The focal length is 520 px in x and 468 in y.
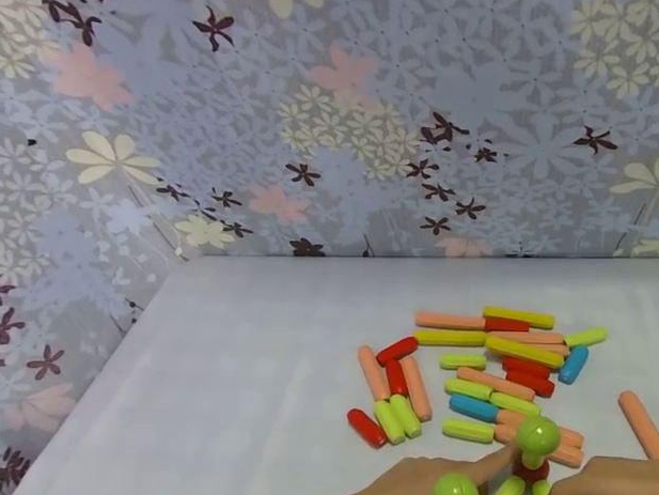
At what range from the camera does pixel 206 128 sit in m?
0.627

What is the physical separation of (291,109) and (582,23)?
0.291 m

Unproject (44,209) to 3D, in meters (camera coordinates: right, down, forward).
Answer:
(-0.288, -0.040, 0.605)

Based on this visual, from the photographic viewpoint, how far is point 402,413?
20.33 inches

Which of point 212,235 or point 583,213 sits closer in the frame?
point 583,213

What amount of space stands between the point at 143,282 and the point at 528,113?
58.2 cm

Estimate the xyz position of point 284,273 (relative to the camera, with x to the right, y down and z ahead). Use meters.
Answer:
(-0.063, 0.043, 0.780)

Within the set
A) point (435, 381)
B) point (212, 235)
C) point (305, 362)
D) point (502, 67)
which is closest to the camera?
point (502, 67)

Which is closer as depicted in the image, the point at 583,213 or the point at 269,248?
the point at 583,213

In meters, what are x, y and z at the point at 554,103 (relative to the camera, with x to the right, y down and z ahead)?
(0.202, -0.145, 0.451)

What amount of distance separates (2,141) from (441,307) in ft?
1.591

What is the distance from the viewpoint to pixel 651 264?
2.073 ft

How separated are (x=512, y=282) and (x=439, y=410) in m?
0.242

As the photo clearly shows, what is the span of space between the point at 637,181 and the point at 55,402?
704 mm

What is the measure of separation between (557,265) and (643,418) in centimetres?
27.6

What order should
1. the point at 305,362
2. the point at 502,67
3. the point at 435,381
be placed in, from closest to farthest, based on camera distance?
the point at 502,67, the point at 435,381, the point at 305,362

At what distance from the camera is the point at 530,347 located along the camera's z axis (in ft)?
1.733

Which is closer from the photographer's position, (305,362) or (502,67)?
(502,67)

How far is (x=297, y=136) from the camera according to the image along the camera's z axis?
0.594 meters

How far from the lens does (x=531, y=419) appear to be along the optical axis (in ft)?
1.227

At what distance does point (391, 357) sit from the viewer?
1.912 ft

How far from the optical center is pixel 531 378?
0.518 meters

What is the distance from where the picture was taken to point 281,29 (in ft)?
1.609
